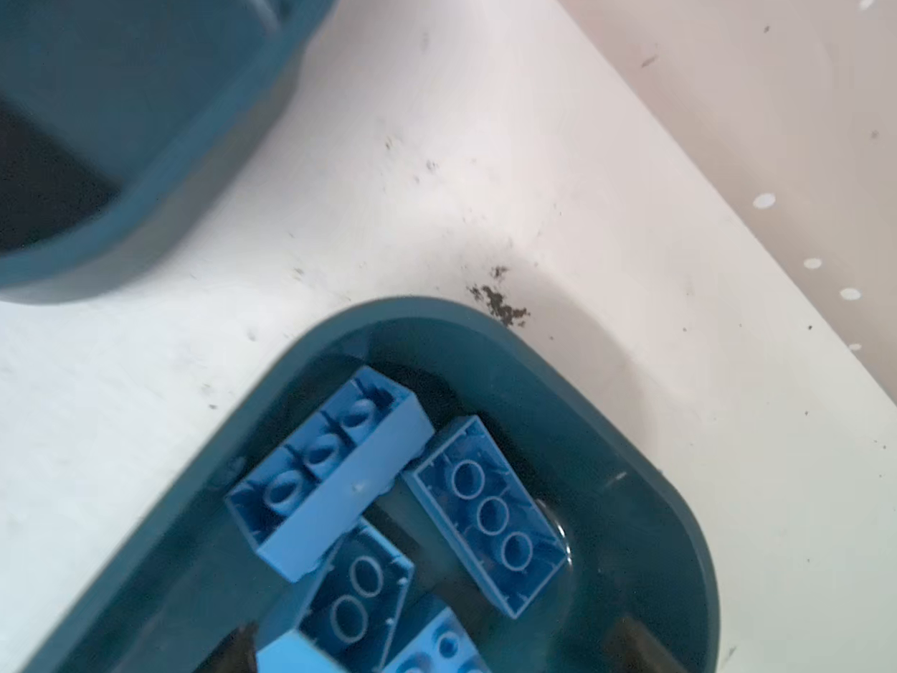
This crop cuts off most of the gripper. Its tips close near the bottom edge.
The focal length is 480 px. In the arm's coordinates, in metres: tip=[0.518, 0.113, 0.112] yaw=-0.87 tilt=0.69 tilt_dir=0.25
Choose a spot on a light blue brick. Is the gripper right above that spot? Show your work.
Light blue brick: pixel (325, 637)
Spot straight below the gripper: (358, 560)
Gap right in the picture ≈ -0.014 m
Gap up in the picture ≈ -0.016 m
Picture right, in the arm's axes = (cos(yaw), sin(yaw)) = (cos(-0.87), sin(-0.87)) = (0.645, -0.764)
Picture up, in the arm's axes = (-sin(yaw), cos(yaw)) = (0.764, 0.645)
Move = gap right * picture right + gap up * picture up = -0.014 * (0.645, -0.764) + (-0.016) * (0.764, 0.645) = (-0.021, 0.000) m
New position = tip + move = (0.518, 0.113) + (-0.021, 0.000) = (0.497, 0.113) m
Length of the move = sqrt((-0.021)^2 + 0.000^2) = 0.021 m
Lined up (within 0.02 m)? 0.021 >= 0.02, so no
